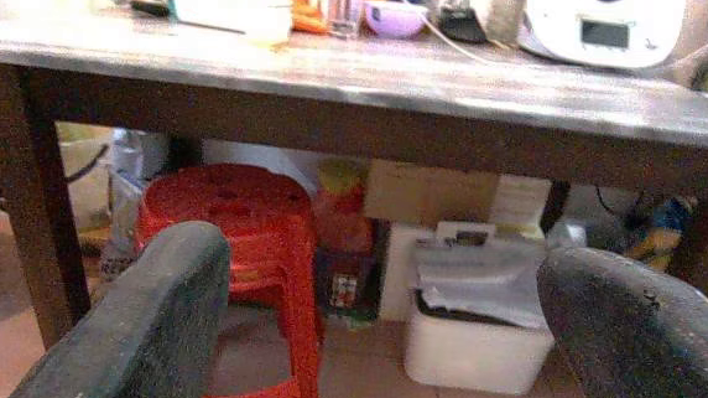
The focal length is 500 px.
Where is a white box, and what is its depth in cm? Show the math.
Position in the image: (453, 353)
Opposite edges: (407, 336), (539, 370)
Span in the image = √((539 - 407)² + (370 - 336)²) = 136 px
Physical span ≈ 28.7 cm
Distance = focal length · physical span / span in the image = 500 · 28.7 / 136 = 105.5 cm
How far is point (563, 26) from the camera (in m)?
0.881
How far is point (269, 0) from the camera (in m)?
0.819
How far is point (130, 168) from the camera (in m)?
1.096
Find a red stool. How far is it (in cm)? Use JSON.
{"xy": [261, 208], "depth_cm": 83.1}
